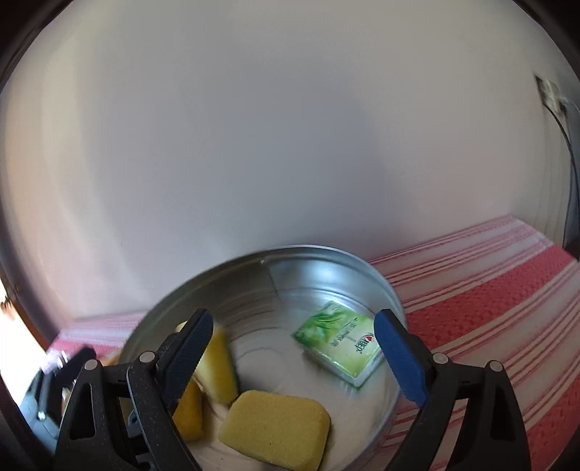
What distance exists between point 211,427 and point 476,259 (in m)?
0.351

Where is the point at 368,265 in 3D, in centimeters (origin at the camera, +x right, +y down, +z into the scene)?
(6.2, 1.4, 17.8)

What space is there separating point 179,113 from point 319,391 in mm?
343

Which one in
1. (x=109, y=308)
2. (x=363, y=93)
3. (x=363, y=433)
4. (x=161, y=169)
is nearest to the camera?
(x=363, y=433)

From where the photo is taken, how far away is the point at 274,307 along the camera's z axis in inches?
10.46

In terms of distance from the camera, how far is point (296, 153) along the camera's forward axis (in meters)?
0.251

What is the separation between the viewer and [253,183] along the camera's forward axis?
26.8cm

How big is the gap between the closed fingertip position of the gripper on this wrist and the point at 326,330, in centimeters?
6.5

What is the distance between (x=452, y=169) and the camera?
0.248m

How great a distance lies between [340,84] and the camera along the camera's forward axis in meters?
0.209

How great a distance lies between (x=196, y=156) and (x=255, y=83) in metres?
0.118

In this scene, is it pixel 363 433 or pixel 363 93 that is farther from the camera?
pixel 363 93

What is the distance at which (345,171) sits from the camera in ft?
0.851

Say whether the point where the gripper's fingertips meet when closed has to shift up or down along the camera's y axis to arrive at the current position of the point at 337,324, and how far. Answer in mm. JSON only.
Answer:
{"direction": "down", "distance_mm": 27}

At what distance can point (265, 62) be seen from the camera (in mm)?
196

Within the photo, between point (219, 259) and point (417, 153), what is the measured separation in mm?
316

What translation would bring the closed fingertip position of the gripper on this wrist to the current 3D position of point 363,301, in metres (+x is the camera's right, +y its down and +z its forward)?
(0.065, 0.013, 0.072)

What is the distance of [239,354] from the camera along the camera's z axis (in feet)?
0.697

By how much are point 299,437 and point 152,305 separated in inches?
15.09

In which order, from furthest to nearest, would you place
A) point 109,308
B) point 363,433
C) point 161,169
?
point 109,308 → point 161,169 → point 363,433

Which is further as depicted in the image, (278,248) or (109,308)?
(109,308)

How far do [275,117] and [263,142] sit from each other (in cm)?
3.4

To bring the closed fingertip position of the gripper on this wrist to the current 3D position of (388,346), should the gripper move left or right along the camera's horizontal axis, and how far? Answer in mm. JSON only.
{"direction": "right", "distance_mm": 43}

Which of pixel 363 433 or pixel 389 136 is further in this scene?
pixel 389 136

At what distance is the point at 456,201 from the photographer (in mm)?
269

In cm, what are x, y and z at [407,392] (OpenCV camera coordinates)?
(4.5, 5.7, 6.6)

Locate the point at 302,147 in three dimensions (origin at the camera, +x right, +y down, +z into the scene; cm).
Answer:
(1.1, -12.2, 24.7)
